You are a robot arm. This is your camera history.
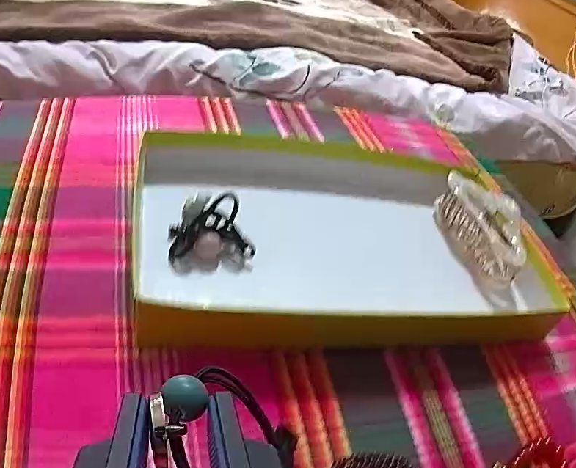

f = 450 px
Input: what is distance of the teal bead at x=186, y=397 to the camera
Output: 0.112 meters.
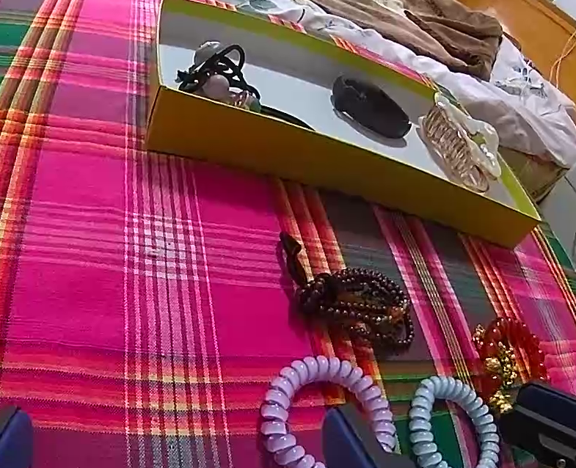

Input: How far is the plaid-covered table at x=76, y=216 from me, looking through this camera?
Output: 0.159 meters.
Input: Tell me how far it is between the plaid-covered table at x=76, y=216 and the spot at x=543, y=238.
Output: 0.396 meters.
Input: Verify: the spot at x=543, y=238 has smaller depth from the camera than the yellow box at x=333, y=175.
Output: No.
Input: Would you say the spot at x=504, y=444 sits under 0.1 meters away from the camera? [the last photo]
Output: No.
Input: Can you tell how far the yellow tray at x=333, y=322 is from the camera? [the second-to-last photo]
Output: 0.207 meters.
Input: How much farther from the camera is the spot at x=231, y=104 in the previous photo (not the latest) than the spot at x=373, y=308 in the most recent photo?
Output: 0.224 meters.
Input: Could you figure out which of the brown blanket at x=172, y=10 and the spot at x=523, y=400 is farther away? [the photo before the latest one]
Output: The brown blanket at x=172, y=10.
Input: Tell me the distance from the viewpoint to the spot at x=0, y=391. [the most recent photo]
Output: 0.103 meters.
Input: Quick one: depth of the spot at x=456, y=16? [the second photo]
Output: 1.376 meters.
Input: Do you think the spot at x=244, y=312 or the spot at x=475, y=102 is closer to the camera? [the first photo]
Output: The spot at x=244, y=312.
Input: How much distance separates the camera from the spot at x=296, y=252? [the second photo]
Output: 0.192 meters.
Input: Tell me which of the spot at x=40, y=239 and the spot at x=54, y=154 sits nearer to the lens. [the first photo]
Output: The spot at x=40, y=239.
